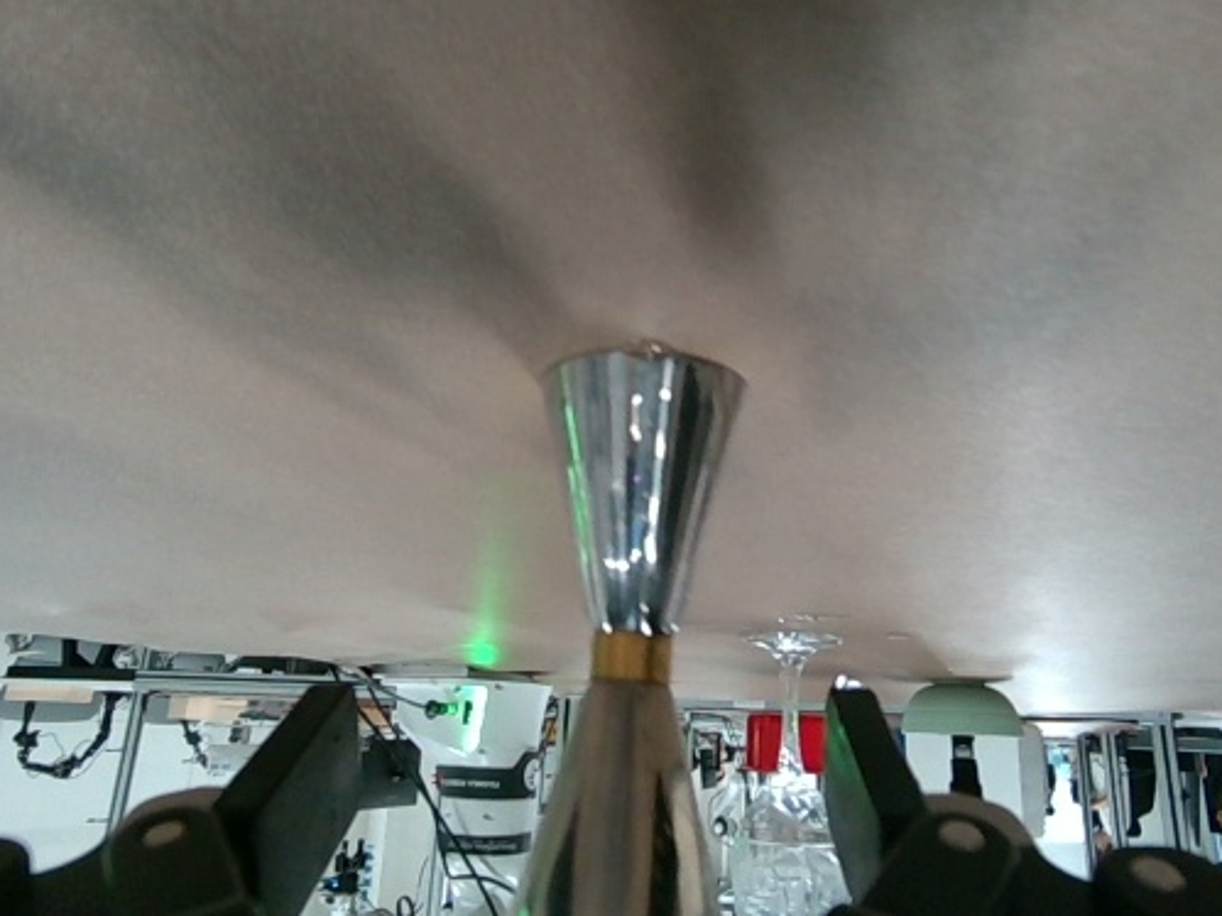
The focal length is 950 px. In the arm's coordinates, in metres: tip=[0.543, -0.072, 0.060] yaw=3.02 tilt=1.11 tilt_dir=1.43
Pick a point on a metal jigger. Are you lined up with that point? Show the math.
Metal jigger: at (623, 882)
Where the gripper would land if lowered vertically: (593, 662)
Gap right in the image: about 0.007 m
Gap up in the image: about 0.014 m, after correcting for the viewing angle (in raw pixels, the point is below the landing spot)
Image right, in the arm's axes = (cos(yaw), sin(yaw)) = (cos(3.02), sin(3.02)) = (-0.993, 0.121)
Image up, in the arm's axes = (-sin(yaw), cos(yaw)) = (-0.121, -0.993)
Move = gap right * image right + gap up * image up = 0.007 * (-0.993, 0.121) + 0.014 * (-0.121, -0.993) = (-0.009, -0.013) m
Target = tip + move = (0.543, -0.072) + (-0.009, -0.013) = (0.534, -0.085) m
Length of the move = sqrt((-0.009)^2 + (-0.013)^2) = 0.016 m
Lined up (within 0.02 m)? 0.016 < 0.02, so yes
